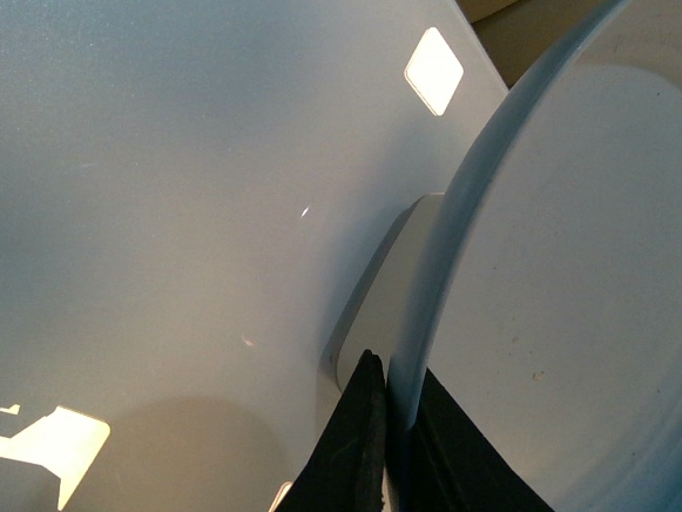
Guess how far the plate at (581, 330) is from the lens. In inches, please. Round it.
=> The range from the camera to the plate at (581, 330) is 6 inches.
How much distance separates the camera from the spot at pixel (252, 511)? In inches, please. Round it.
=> The picture puts the spot at pixel (252, 511) at a depth of 17 inches.
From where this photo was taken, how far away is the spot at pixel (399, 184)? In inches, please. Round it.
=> Relative to the camera, the spot at pixel (399, 184) sits at a depth of 21 inches.
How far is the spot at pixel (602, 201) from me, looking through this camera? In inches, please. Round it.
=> Seen from the camera, the spot at pixel (602, 201) lies at a depth of 5 inches.
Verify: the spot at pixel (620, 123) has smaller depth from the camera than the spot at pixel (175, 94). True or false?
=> true
